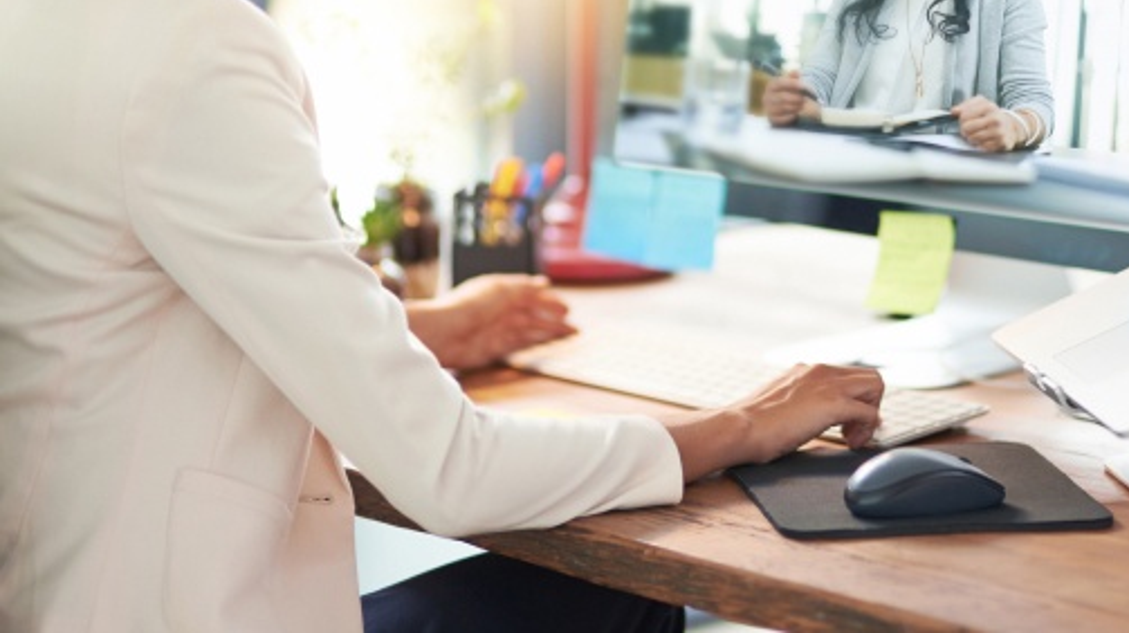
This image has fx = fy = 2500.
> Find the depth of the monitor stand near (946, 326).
2.17 m
